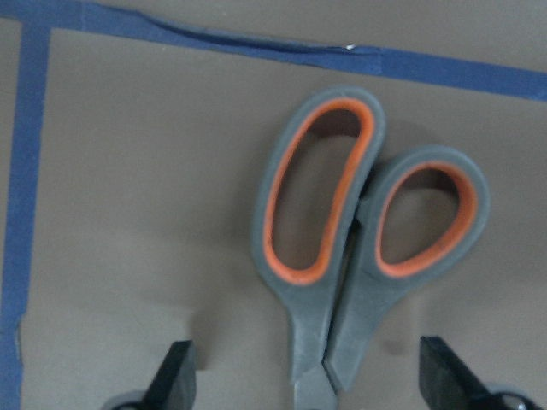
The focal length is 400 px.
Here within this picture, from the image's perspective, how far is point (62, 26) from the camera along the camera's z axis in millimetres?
135

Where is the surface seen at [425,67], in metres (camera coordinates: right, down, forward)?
(0.053, -0.050, 0.141)

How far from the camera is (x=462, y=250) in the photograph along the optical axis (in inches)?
5.56

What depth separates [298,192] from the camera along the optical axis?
0.14 m

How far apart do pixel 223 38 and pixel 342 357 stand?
0.395 ft

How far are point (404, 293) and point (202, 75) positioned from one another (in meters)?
0.10

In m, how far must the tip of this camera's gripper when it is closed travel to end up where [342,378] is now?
0.02

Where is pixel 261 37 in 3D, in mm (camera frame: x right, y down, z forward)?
(-5, -59, 138)

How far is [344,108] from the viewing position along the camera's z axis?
5.39 inches

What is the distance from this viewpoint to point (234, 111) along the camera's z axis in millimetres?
140

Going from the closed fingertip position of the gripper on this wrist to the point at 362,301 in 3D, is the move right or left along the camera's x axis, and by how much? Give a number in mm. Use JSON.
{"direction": "right", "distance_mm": 19}

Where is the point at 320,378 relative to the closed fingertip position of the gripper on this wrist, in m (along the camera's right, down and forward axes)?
(0.004, 0.005, -0.016)

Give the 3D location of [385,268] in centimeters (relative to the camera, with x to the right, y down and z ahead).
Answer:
(3.8, 2.2, 13.8)

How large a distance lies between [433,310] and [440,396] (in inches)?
1.26

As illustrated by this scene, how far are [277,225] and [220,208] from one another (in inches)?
0.85

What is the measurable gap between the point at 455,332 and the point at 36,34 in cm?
18.6

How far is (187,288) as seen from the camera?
0.480ft

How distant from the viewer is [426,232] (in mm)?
147

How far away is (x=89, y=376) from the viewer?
0.15 m

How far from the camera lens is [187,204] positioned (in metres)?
0.14

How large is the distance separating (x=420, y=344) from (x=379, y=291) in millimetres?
28
